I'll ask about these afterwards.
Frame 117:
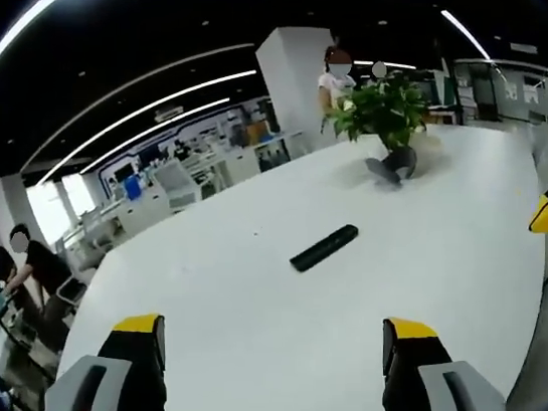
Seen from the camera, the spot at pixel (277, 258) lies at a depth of 42 cm.
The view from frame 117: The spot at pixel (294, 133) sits 298 cm from the camera.
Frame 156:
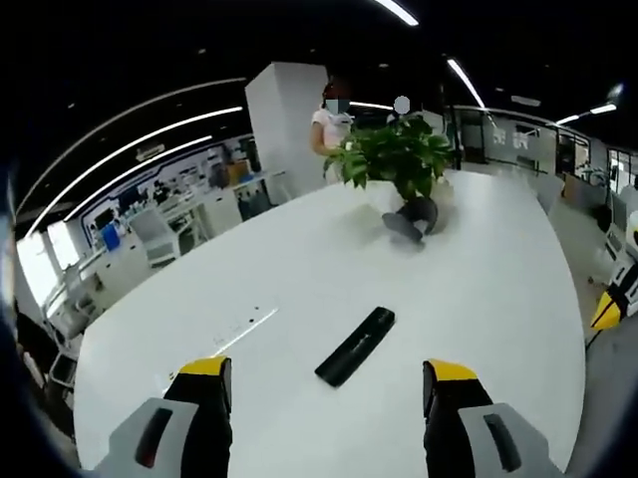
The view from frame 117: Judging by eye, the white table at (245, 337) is 26 cm from the camera.
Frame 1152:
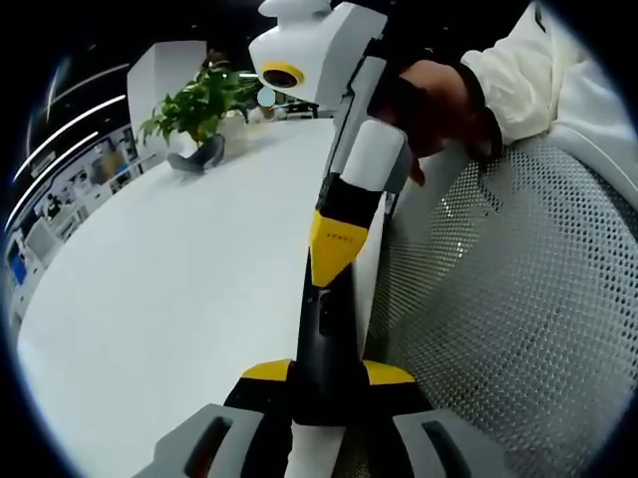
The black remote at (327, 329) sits 12 cm from the camera.
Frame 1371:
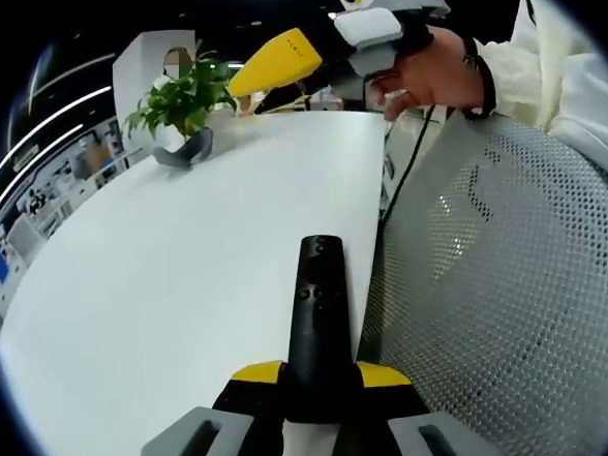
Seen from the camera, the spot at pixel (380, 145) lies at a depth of 50 cm.
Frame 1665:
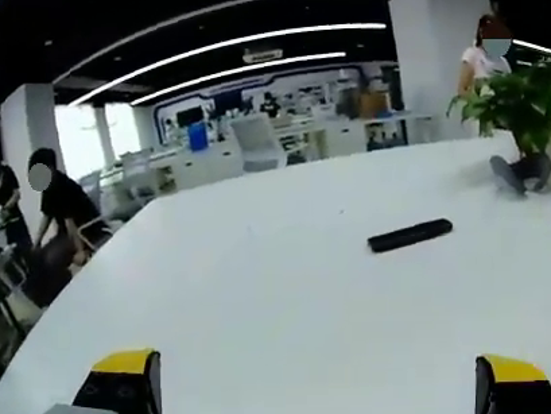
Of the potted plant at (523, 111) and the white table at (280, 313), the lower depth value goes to the white table.
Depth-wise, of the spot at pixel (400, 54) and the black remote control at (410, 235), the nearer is the black remote control at (410, 235).
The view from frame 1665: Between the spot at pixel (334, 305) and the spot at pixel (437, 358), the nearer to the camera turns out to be the spot at pixel (437, 358).
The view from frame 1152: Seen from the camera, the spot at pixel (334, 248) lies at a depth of 10 cm.
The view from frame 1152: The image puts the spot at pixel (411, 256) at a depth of 17 cm.
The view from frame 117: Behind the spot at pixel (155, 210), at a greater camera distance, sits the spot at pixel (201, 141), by 244 cm.
